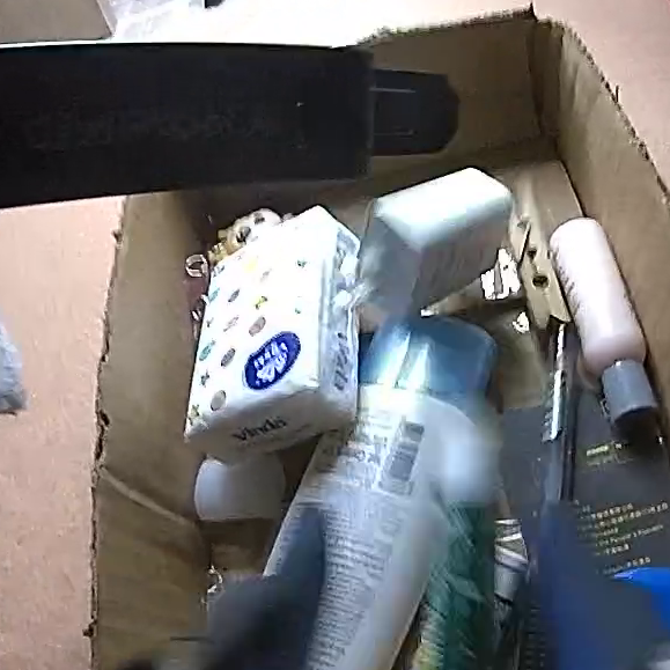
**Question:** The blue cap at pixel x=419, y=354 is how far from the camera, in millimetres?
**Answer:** 222 millimetres

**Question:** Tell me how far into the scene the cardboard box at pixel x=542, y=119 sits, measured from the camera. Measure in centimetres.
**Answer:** 28.8 centimetres

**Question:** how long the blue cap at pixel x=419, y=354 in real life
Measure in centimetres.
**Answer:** 4.0 centimetres

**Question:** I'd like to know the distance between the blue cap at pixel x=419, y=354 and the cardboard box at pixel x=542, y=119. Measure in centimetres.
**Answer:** 12.8 centimetres

